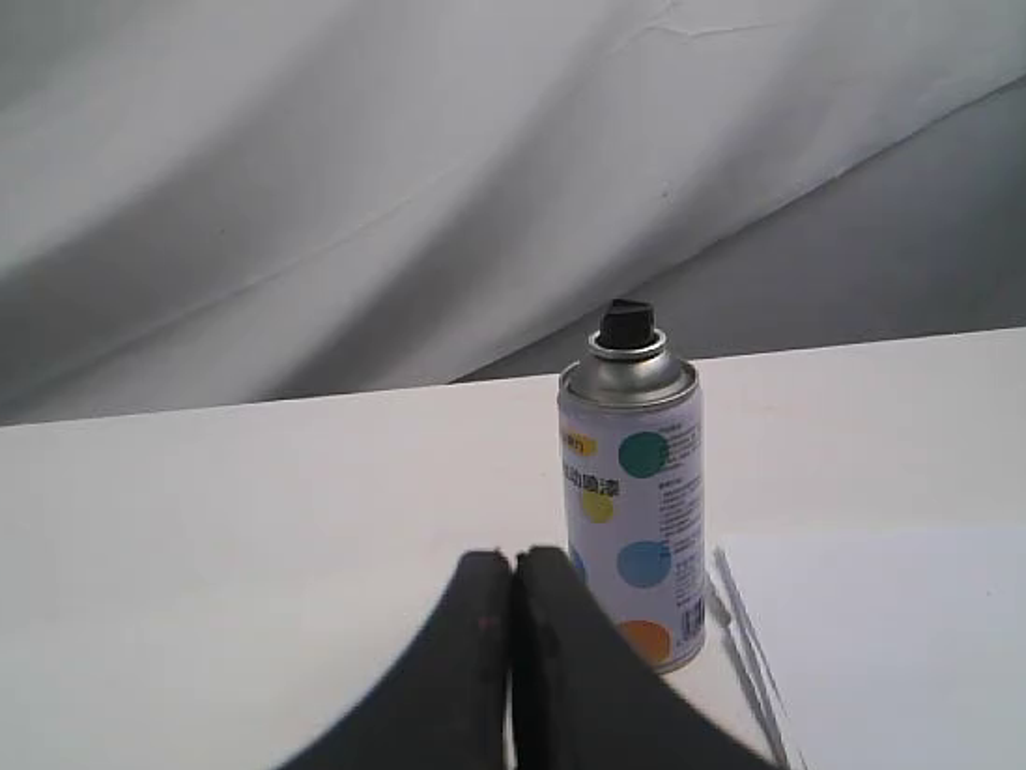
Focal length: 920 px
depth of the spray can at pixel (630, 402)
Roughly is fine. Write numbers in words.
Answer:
Three hundred fifty-two millimetres
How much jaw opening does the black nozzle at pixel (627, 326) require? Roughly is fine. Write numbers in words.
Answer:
Twenty millimetres
